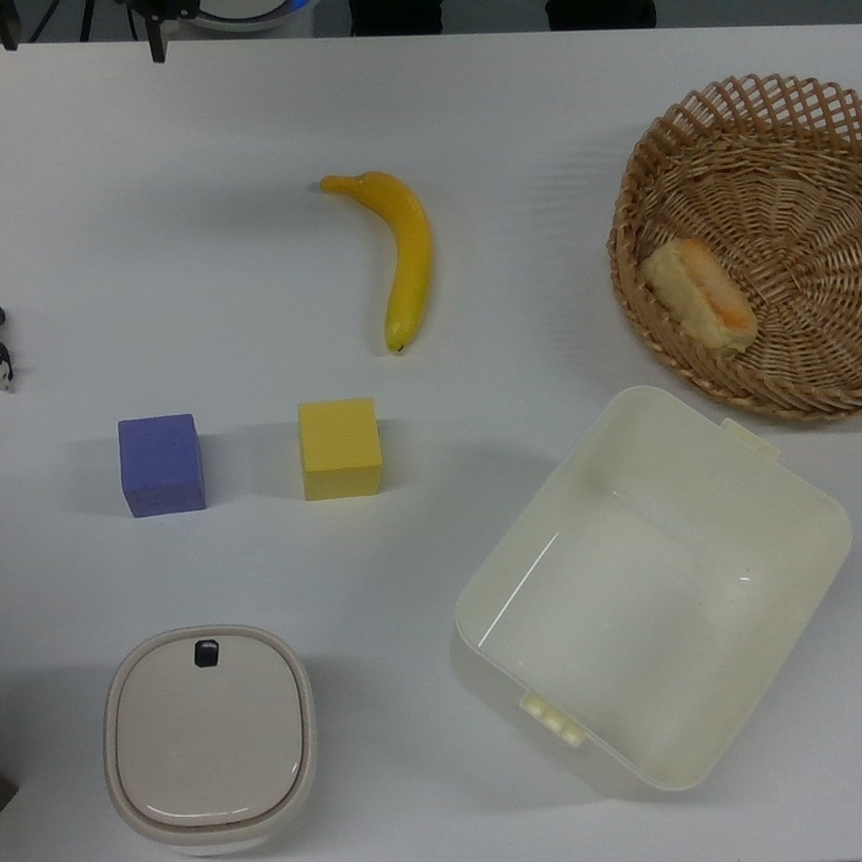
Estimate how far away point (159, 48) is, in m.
0.666
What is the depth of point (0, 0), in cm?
63.7
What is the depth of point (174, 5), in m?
0.628
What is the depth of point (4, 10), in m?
0.653
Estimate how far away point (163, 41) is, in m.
0.666
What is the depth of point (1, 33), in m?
0.667
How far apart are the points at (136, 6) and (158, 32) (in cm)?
2.9
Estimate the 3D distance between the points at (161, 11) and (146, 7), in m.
0.009
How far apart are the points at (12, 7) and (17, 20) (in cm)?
1.3
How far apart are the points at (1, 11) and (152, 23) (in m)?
0.090
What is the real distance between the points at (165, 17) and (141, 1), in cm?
2.1
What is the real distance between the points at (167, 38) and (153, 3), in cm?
3.4
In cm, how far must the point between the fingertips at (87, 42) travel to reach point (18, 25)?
4.4
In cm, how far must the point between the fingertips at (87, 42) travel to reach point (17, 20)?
4.4
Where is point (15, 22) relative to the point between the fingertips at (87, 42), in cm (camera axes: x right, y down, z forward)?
-4.3, -0.9, -0.9
